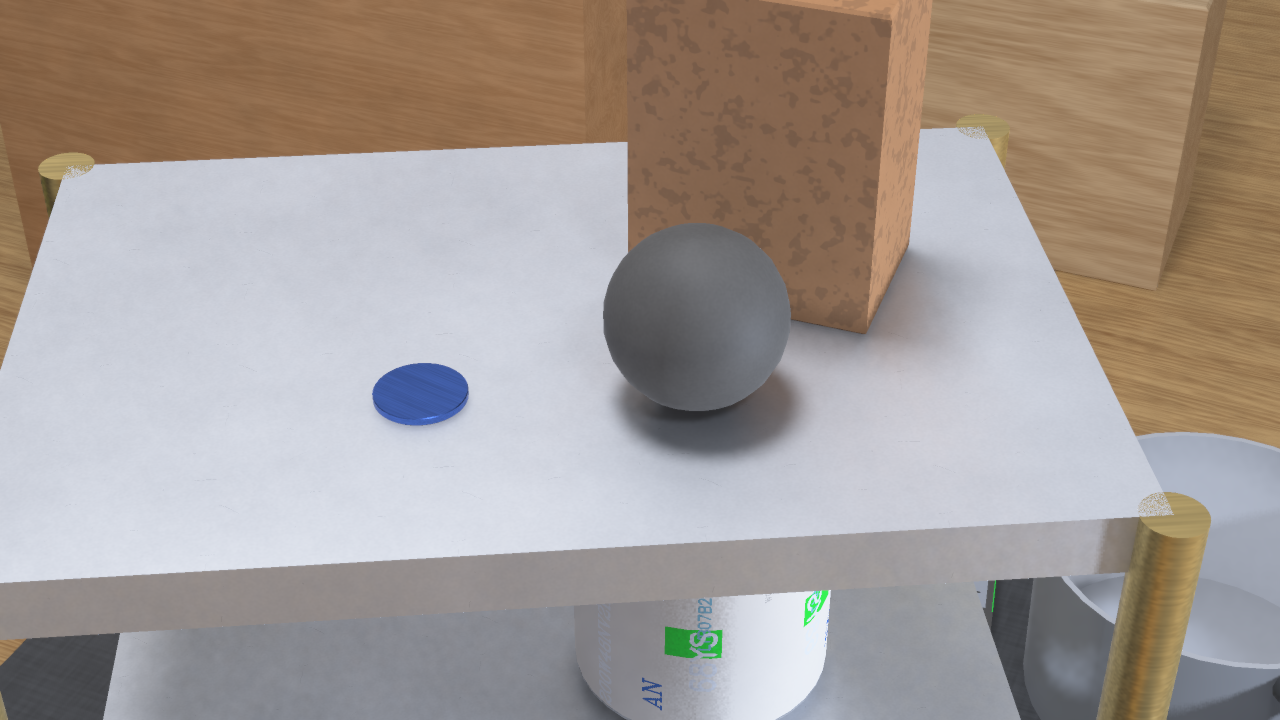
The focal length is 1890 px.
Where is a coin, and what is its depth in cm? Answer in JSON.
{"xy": [420, 394], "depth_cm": 43.9}
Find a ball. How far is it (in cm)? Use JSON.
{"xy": [696, 317], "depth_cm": 40.9}
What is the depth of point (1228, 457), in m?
0.964
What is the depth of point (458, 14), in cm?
175.3
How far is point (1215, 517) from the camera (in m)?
0.986
